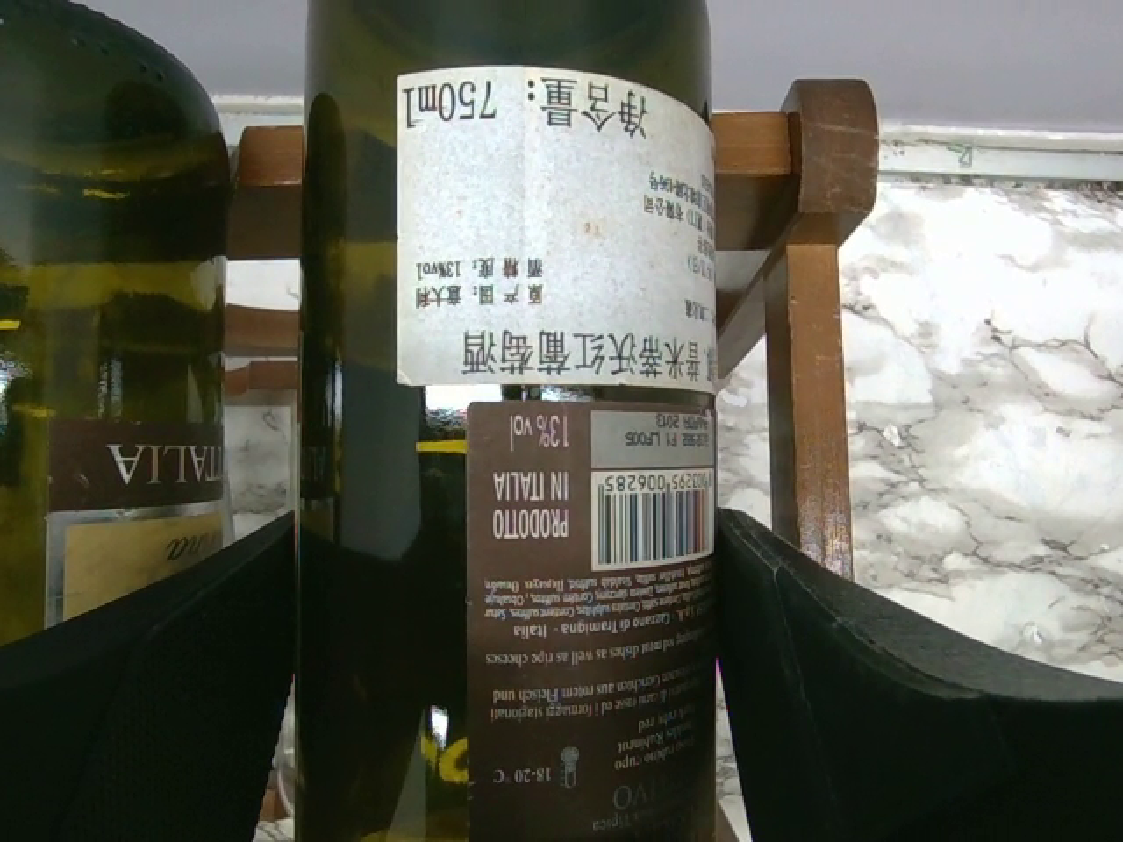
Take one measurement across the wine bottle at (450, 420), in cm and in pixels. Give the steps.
Physical size ≈ 6.4 cm
Endpoints: (302, 420), (713, 420)
Apparent size = 713 − 302 = 411 px
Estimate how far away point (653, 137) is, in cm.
11.3
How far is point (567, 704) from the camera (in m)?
0.103
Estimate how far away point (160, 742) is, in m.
0.081
